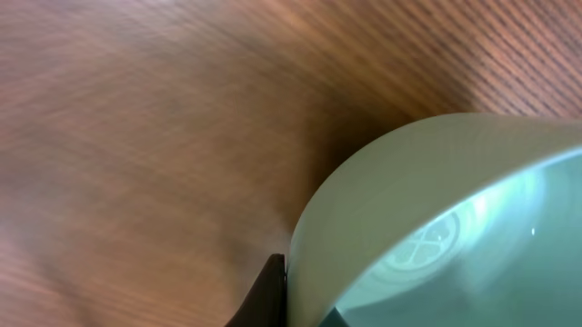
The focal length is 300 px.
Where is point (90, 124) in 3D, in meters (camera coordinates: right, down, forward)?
(-0.066, -0.013, 0.096)

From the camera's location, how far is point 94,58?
0.087m

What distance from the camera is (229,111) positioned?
9.7cm

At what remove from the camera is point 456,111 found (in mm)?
103

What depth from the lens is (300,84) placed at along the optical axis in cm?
9.5

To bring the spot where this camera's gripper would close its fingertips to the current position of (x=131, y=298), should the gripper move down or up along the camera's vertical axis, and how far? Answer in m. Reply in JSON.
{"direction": "down", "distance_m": 0.028}

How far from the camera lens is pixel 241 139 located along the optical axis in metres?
0.102

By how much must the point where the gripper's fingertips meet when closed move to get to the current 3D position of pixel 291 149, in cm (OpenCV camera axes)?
(0.1, -3.9, 1.0)

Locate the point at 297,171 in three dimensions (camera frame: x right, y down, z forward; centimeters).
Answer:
(0.2, 0.3, 11.0)

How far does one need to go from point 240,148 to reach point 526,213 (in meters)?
0.104

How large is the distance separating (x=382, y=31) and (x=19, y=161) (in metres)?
0.128

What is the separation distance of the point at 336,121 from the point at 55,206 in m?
0.108

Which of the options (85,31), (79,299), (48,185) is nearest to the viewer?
(85,31)

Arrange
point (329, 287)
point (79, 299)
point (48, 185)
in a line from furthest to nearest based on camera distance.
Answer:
point (79, 299) > point (48, 185) > point (329, 287)

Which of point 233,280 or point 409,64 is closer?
point 409,64

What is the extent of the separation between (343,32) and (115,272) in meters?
0.132

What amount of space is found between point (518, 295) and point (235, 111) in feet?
0.410

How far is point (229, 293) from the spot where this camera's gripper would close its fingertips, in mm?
57

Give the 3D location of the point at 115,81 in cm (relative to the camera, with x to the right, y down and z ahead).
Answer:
(-5.5, -2.6, 9.1)

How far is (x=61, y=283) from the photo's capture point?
0.127m

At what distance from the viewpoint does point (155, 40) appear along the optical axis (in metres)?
0.086

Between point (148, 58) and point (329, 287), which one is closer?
point (329, 287)

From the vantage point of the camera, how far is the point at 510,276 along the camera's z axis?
0.112 metres

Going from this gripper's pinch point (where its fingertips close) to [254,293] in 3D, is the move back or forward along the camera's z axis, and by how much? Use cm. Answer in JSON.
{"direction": "back", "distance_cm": 2.8}

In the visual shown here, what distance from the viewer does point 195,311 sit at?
14.0 cm

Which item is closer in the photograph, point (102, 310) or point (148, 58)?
point (148, 58)

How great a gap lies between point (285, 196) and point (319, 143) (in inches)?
0.99
